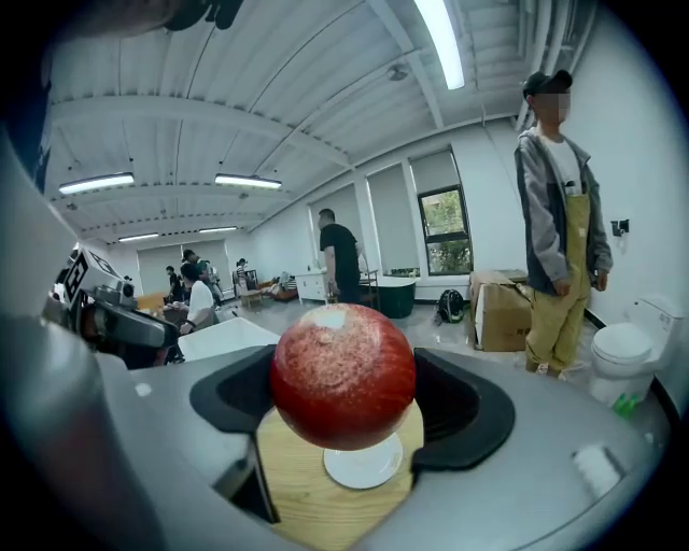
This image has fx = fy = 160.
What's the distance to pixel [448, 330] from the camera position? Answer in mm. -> Its depth is about 1681 millimeters.
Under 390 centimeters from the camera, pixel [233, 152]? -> yes
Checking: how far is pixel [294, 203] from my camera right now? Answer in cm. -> Roughly 420.4 centimeters from the viewpoint.
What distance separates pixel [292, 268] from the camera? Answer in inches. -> Estimated at 185.0 inches.
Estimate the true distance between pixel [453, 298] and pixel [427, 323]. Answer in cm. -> They're about 47.6 centimeters apart.
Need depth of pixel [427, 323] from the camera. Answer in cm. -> 197.5 centimeters from the camera.
